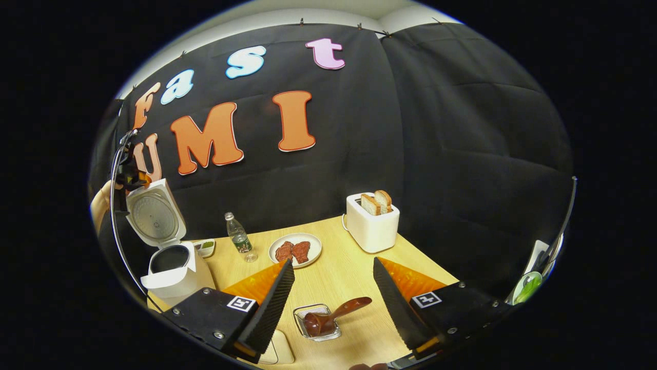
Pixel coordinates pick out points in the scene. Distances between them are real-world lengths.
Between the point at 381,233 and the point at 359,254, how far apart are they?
0.118 m

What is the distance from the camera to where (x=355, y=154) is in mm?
769

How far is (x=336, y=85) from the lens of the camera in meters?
0.624

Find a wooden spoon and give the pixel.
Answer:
[333,314]

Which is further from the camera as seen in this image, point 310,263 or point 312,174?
point 312,174

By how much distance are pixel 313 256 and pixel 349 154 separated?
0.531 meters

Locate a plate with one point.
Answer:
(315, 250)

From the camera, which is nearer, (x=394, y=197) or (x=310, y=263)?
(x=310, y=263)

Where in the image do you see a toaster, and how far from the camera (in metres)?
(372, 221), 0.453 metres

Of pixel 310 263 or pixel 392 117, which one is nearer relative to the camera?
pixel 310 263

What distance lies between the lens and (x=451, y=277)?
11.74 inches

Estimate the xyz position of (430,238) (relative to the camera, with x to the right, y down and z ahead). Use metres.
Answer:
(0.548, 0.306, 0.724)

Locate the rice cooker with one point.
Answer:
[172, 267]

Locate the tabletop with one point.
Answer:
(354,267)

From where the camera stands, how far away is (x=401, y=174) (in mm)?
875

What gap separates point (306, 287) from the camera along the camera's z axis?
1.288 feet

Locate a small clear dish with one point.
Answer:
(302, 318)

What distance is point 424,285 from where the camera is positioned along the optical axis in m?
0.079

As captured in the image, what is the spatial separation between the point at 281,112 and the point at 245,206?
51.4 cm

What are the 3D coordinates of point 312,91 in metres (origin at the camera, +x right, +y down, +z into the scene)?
(-0.072, -0.492, 0.612)

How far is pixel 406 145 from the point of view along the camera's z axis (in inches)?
30.75

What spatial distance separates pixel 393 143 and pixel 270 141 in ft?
2.028

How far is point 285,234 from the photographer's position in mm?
697
